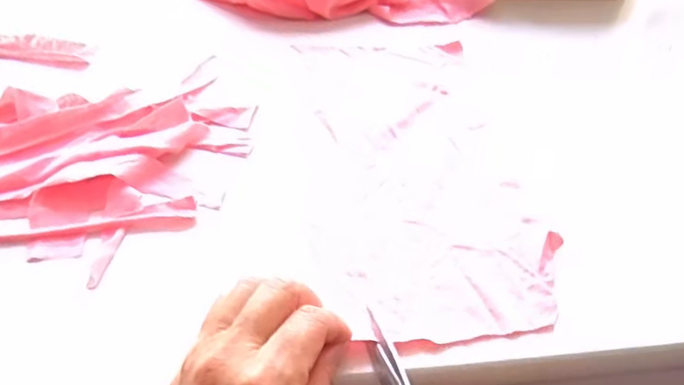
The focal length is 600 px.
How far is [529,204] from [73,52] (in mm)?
389

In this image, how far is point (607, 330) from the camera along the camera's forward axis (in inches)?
13.67

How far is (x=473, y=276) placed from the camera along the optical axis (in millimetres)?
367

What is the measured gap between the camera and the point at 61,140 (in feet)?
1.372

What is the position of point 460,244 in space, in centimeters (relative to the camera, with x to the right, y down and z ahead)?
(7.6, 3.3, 38.6)

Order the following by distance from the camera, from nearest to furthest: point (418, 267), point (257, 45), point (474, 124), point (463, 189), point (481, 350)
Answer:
1. point (481, 350)
2. point (418, 267)
3. point (463, 189)
4. point (474, 124)
5. point (257, 45)

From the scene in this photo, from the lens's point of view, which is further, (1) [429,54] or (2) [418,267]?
(1) [429,54]

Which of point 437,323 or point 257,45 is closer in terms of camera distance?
point 437,323

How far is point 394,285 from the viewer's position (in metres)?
0.359

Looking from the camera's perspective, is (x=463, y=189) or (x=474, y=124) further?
(x=474, y=124)

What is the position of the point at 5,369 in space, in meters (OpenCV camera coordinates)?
(-0.199, 0.105, 0.358)

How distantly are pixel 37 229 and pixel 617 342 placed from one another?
35.0 centimetres

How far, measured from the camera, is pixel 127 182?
1.285 feet

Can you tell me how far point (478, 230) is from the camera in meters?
0.395

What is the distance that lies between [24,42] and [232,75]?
180 mm

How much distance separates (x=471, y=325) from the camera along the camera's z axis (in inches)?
13.51

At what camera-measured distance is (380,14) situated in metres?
0.578

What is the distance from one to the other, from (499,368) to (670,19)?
1.505 ft

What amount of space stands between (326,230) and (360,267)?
3.5cm

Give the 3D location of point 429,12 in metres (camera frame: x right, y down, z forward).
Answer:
(0.087, -0.178, 0.596)

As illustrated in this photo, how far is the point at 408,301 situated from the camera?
352 mm

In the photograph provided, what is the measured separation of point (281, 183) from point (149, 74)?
170 millimetres

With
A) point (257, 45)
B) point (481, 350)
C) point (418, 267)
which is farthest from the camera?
point (257, 45)
